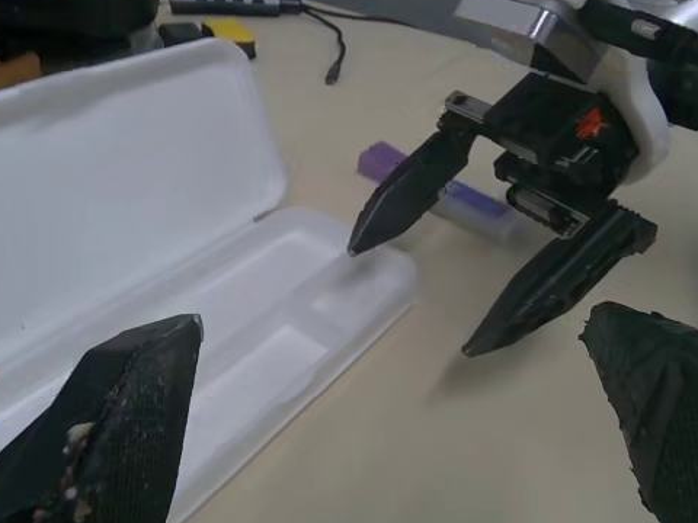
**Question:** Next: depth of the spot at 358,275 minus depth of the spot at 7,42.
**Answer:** Looks like -15.0 cm.

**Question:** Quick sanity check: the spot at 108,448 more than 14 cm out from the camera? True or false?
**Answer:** false

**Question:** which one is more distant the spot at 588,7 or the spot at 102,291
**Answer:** Farther: the spot at 102,291

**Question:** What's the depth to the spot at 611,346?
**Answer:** That's 9.2 cm.

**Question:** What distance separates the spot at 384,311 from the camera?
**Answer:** 26.0 cm or so.

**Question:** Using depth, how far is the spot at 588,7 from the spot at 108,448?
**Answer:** Estimated: 18.3 cm.

